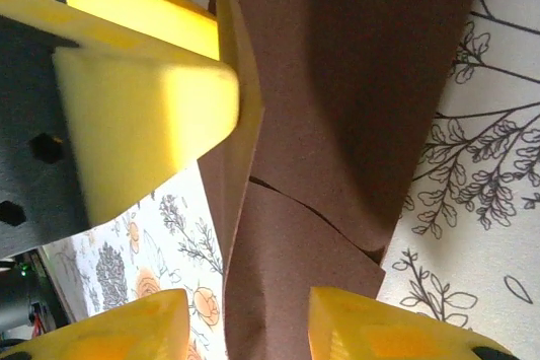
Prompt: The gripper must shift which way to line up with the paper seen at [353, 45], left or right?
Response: Right, judging by the image.

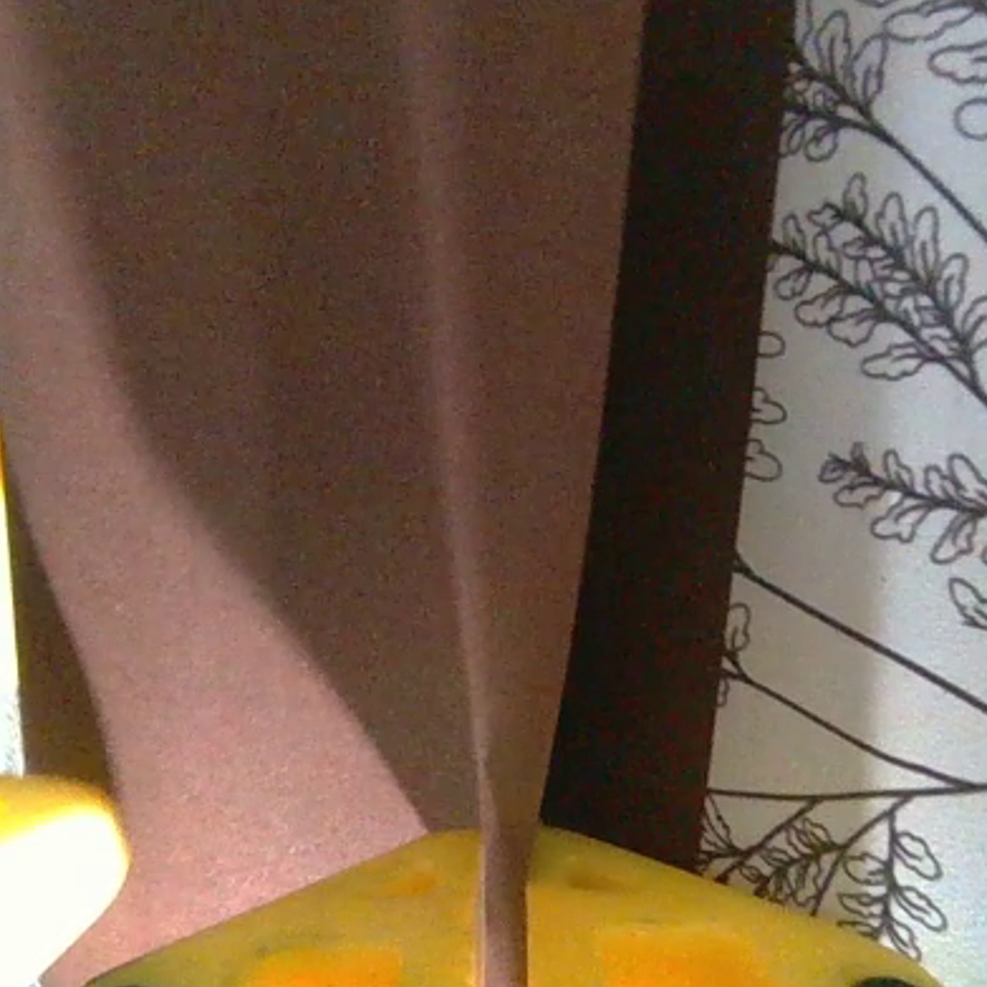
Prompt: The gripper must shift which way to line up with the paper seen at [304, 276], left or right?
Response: Left, judging by the image.

